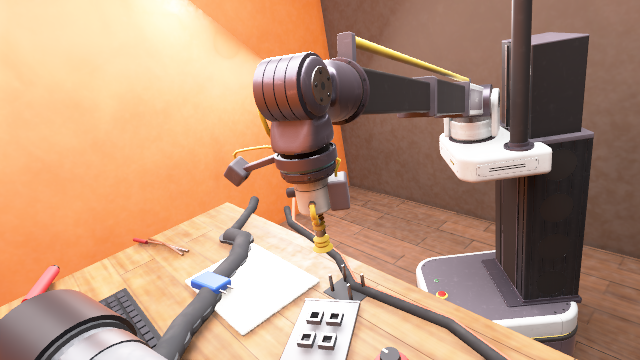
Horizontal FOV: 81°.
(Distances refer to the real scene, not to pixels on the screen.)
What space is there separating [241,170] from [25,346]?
510mm

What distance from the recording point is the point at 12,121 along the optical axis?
6.009ft

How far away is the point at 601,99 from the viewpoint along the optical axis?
181.8cm

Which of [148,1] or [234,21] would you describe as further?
[234,21]

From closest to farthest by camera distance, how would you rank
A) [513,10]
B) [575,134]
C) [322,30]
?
[513,10]
[575,134]
[322,30]

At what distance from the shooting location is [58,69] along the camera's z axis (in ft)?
6.28

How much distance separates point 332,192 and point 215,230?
3.846 ft

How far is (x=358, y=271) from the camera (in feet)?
3.57

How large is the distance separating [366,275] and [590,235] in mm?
1707

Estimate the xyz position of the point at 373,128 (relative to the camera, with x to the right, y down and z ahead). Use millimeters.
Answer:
(425, -409, 3001)

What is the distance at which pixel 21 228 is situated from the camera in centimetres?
192.7

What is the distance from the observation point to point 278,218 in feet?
9.87

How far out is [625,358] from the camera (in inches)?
57.77

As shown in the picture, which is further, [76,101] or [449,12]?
[449,12]

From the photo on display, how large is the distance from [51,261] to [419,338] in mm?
2063

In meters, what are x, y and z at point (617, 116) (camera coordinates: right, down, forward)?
(1.416, -0.302, 1.796)

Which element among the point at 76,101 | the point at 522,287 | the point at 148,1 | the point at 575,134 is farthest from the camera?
the point at 148,1

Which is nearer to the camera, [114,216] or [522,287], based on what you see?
[522,287]

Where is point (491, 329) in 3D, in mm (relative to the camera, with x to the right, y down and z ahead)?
(371, 323, 816)

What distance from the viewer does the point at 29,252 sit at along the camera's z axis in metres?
1.97

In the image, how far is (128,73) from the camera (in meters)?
2.13

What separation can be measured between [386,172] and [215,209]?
172.9 cm

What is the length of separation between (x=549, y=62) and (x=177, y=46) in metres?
1.97
